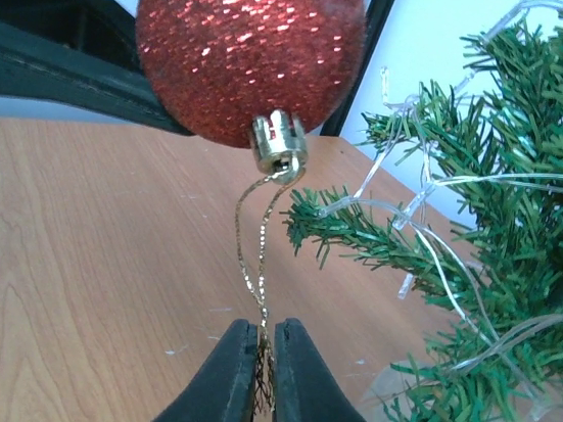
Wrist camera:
Estimate the camera's range to the ball @ (248,44). Give it in centimeters. -> 7.0 centimeters
Please report the distance between the lens and the low tree branch @ (366,238). Give it in centimeters. -> 20.2 centimeters
I'm trying to figure out if point (21,345) or point (558,131) is closer to the camera. Which? -> point (558,131)
Which of these two is further from the camera: point (107,44), point (5,235)? -> point (5,235)
Please report the distance between the lens and point (551,171). Give it in centimeters. -> 17.3 centimeters
What's the range from the camera to point (170,181)? Give it in centimeters. -> 46.6 centimeters
